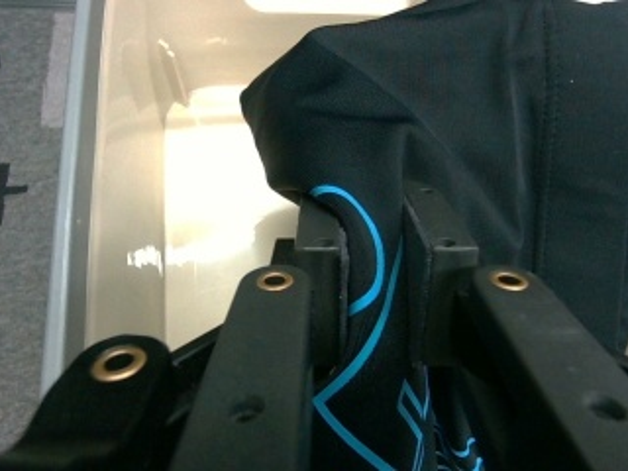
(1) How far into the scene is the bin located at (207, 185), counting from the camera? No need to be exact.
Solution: Around 23 centimetres.
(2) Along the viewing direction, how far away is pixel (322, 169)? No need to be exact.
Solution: Around 10 centimetres.
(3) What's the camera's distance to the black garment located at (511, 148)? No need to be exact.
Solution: Around 13 centimetres.
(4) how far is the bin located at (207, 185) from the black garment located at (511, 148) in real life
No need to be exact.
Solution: Around 15 centimetres.
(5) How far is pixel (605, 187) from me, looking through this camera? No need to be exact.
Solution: Around 13 centimetres.
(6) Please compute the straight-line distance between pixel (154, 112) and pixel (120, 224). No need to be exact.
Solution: Around 9 centimetres.
